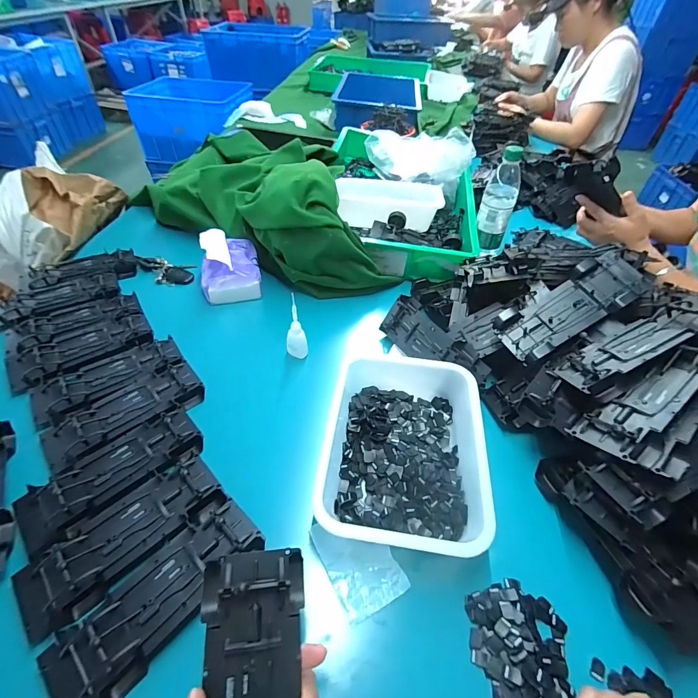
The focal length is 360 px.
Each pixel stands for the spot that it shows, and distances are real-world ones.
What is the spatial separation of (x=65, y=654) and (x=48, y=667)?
1.4 cm

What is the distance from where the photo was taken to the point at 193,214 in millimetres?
770

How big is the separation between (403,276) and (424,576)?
539 mm

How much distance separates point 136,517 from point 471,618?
357 mm

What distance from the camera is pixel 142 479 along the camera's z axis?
421 mm

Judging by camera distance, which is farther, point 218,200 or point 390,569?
point 218,200

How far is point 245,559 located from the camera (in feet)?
0.943

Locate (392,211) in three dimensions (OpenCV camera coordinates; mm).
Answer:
(91, -290, 768)

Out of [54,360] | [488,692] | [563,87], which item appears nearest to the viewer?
[488,692]

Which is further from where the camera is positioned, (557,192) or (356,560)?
(557,192)

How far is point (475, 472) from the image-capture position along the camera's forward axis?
0.407 meters

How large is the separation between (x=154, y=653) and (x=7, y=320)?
57.5 cm

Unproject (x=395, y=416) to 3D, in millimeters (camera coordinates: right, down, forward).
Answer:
(64, 94, 509)

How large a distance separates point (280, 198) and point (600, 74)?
136.2 cm

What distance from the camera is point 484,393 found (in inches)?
20.96

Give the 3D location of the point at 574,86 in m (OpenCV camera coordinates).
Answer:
(0.844, -0.981, 1.365)

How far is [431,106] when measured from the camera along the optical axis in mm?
1576

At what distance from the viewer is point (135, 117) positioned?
6.879ft

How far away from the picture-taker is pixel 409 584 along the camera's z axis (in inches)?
14.73

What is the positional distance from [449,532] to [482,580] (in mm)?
55

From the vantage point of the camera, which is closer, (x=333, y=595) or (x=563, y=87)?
(x=333, y=595)

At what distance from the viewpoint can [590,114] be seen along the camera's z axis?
1274 millimetres

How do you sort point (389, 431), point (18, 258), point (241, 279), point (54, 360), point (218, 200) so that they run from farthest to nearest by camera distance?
point (18, 258), point (218, 200), point (241, 279), point (54, 360), point (389, 431)
